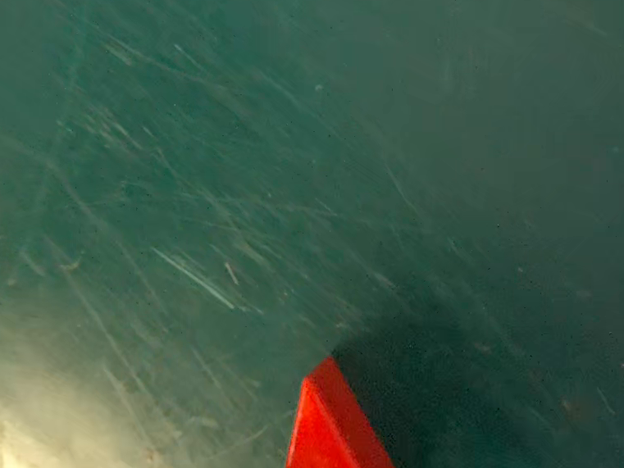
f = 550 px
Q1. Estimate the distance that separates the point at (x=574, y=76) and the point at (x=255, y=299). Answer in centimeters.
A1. 9.7cm

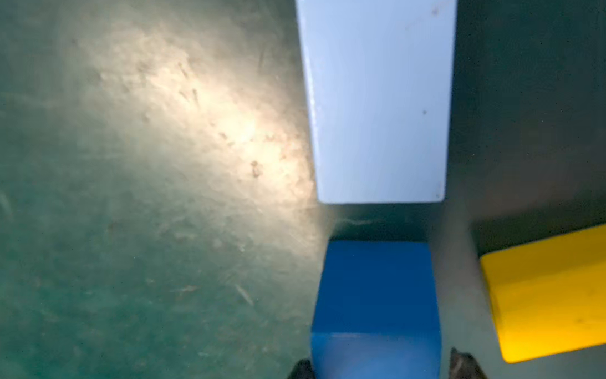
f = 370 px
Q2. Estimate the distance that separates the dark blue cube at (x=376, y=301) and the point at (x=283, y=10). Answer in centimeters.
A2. 6.3cm

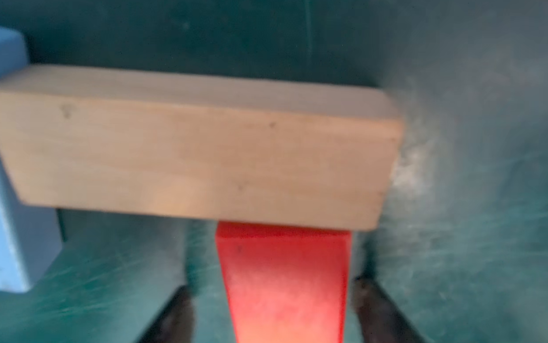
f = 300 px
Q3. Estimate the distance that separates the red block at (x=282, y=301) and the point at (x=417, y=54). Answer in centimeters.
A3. 6.2cm

